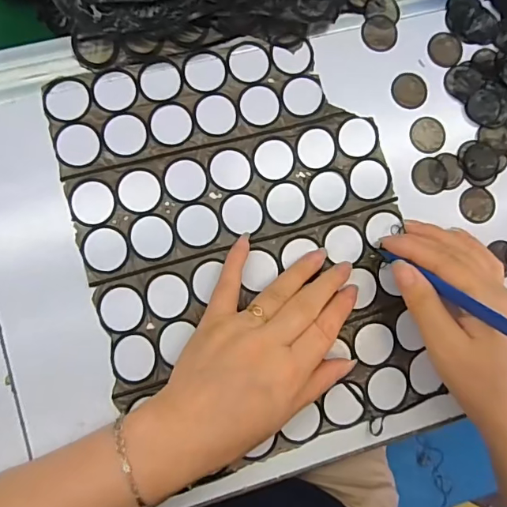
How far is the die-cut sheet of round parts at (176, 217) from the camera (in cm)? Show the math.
Edge pixels: (199, 51), (291, 442)
Real size: about 28.8 cm
Size in pixels = sqrt((291 - 199)^2 + (442 - 51)^2) = 402 px
Focal length: about 470 px
Distance = focal length * real size / size in pixels = 470 * 28.8 / 402 = 33.7 cm
